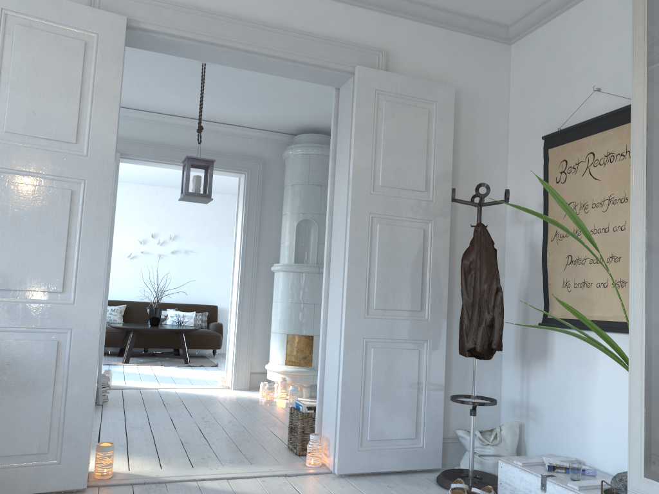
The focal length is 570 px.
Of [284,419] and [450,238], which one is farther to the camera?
[284,419]

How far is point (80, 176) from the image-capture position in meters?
2.75

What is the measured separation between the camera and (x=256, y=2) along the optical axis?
10.6 feet

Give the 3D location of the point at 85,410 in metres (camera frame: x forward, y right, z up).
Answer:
(2.71, -1.16, -0.73)

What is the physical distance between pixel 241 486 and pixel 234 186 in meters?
7.01

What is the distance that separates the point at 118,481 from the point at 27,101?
1.89 m

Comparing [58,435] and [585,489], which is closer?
[585,489]

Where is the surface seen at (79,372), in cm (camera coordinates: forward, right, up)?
(271, -119, -54)

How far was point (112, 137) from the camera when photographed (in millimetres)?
2832

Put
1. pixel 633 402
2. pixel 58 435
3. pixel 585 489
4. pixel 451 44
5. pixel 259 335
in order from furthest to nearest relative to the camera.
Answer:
1. pixel 259 335
2. pixel 451 44
3. pixel 58 435
4. pixel 585 489
5. pixel 633 402

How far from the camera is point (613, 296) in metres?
2.85

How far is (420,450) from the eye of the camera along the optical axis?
3324 mm

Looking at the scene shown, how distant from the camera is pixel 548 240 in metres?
3.31

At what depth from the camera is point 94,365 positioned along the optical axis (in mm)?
2744

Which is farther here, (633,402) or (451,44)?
(451,44)

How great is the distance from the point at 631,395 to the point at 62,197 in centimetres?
252

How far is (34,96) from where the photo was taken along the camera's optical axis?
267cm

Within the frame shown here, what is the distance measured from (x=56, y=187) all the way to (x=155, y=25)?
1000mm

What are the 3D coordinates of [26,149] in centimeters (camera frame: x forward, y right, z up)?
(264, -140, 50)

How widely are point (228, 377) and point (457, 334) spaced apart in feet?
11.0

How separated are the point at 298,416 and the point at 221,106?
3270 millimetres

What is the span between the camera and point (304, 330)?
573 cm

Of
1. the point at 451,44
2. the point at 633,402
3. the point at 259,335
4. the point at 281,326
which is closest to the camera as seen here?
the point at 633,402
